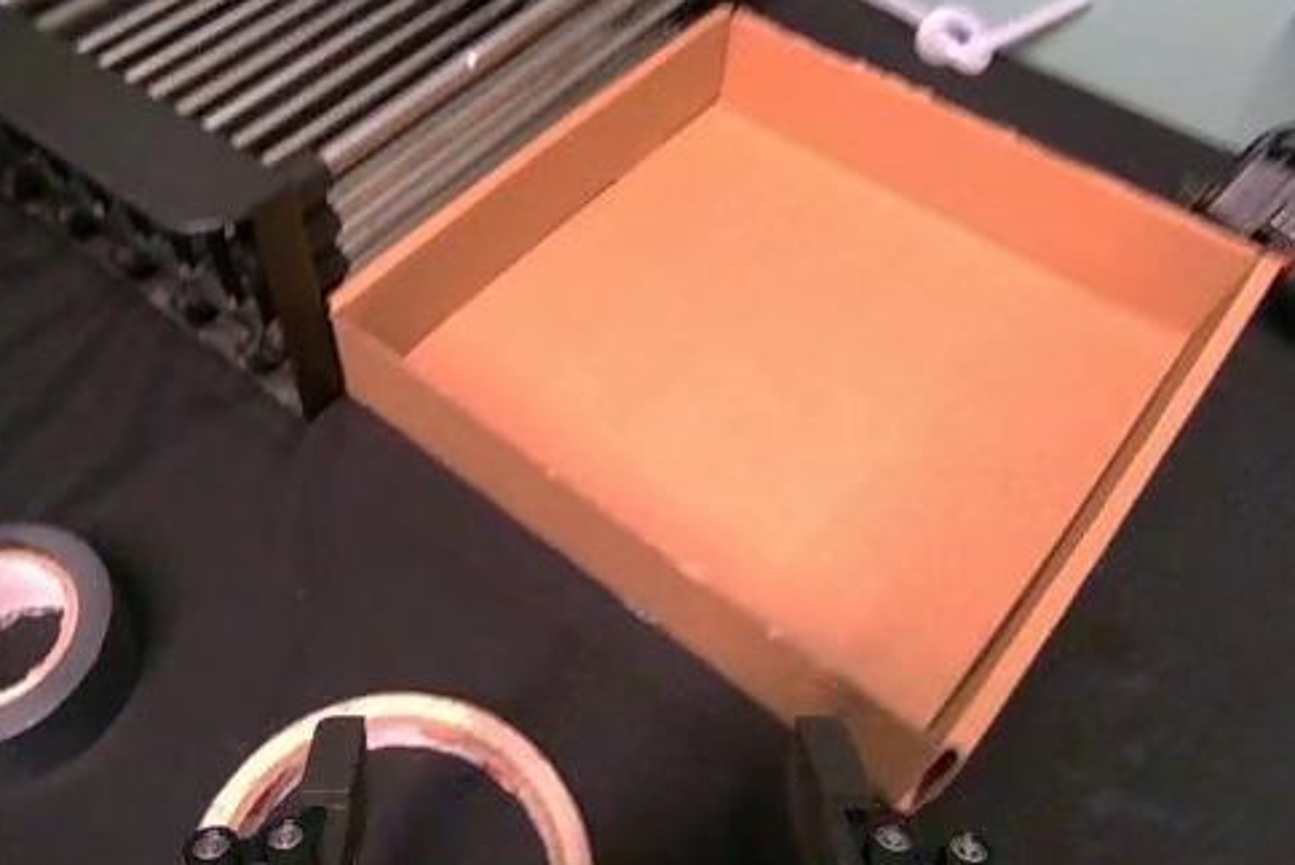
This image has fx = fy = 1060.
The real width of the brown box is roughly 203 mm.
